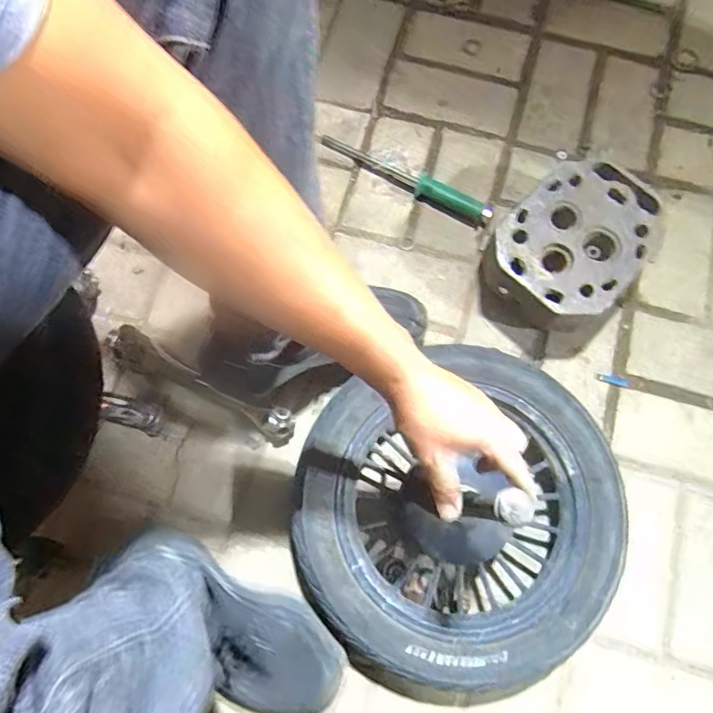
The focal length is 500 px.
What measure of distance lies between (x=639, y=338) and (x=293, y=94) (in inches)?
20.62

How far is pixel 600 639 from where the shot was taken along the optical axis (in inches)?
21.84

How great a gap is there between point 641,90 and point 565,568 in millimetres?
687

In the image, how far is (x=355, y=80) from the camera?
764 millimetres

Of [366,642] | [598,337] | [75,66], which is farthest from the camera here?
[598,337]

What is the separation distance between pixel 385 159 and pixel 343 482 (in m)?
0.440

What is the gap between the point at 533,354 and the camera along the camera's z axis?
0.643 metres

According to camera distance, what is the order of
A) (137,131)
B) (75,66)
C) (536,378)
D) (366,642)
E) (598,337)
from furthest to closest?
1. (598,337)
2. (536,378)
3. (366,642)
4. (137,131)
5. (75,66)

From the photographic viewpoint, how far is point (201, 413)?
2.035ft

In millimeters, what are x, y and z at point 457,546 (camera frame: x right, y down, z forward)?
(108, 203, 532)

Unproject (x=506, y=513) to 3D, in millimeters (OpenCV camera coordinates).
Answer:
(104, 109, 347)

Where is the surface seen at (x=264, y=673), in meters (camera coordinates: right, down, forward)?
(-0.091, 0.315, 0.493)

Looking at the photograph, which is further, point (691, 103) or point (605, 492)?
point (691, 103)

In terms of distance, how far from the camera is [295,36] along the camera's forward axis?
12.14 inches

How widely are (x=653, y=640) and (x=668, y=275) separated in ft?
1.466

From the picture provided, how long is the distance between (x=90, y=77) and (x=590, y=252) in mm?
550

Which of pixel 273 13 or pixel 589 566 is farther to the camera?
pixel 589 566

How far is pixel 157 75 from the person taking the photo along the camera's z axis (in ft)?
0.772

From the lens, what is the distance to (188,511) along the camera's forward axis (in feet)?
1.924

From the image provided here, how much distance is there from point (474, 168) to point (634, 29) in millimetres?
358

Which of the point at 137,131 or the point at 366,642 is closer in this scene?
the point at 137,131

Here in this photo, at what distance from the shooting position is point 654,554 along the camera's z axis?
0.579m

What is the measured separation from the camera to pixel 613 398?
62.4cm
